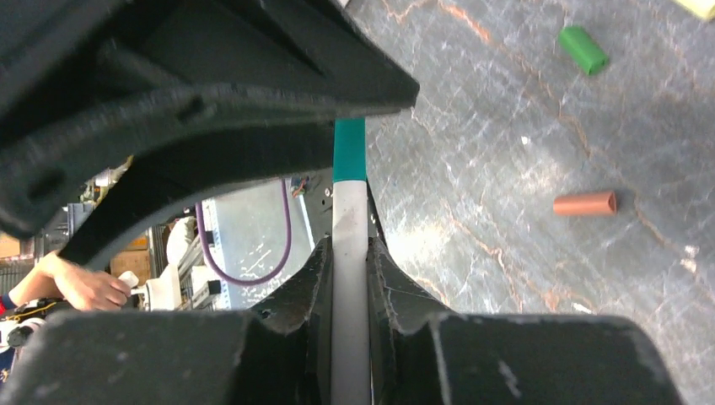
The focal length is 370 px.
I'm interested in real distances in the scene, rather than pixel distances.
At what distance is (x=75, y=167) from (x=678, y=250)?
24.8 cm

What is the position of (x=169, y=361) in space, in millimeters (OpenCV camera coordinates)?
(-16, 14, 32)

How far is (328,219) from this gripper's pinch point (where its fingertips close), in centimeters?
27.8

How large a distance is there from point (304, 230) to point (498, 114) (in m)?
0.290

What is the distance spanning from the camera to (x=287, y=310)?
76mm

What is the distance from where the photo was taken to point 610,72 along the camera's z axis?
0.205 meters

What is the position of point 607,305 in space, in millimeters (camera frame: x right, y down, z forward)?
(145, 59, 208)

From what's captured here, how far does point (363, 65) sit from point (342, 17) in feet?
0.057

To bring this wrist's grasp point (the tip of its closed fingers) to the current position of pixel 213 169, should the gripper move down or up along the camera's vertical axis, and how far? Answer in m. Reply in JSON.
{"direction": "up", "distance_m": 0.031}

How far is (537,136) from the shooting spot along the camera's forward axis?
0.781 ft

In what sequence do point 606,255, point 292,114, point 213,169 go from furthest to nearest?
point 606,255
point 213,169
point 292,114

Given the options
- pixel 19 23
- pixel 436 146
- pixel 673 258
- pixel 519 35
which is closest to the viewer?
pixel 19 23

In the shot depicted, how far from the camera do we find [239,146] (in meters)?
0.152

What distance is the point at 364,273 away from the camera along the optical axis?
0.118 m

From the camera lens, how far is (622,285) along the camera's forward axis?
202mm

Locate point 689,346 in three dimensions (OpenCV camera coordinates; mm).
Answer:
(167, 71, 181)

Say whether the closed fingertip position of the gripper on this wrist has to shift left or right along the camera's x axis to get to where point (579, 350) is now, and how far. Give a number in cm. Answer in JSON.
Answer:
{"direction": "right", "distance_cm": 2.2}

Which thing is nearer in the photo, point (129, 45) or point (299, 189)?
point (129, 45)

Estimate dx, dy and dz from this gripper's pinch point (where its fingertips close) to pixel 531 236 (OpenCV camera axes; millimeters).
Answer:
(119, 5, 93)

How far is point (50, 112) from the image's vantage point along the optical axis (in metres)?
0.071

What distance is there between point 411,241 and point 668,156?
190mm

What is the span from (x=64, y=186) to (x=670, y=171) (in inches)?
9.77

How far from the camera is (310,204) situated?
1.500 ft

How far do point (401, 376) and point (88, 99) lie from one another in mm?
87

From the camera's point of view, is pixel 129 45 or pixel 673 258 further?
pixel 673 258

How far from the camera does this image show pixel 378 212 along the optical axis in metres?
0.364
